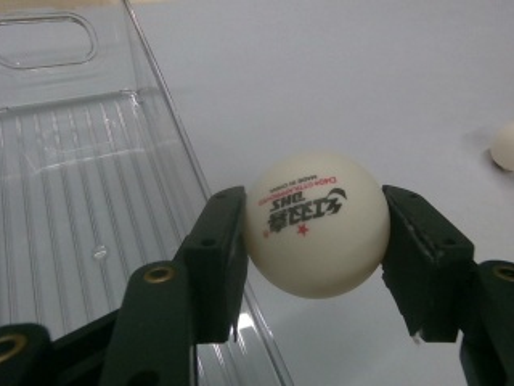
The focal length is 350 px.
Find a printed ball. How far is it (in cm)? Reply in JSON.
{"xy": [314, 224], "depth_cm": 7.2}
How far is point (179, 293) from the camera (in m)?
0.06
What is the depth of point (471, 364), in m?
0.07
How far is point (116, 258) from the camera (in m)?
0.18
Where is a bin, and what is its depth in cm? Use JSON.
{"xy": [60, 209], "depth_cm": 19.5}
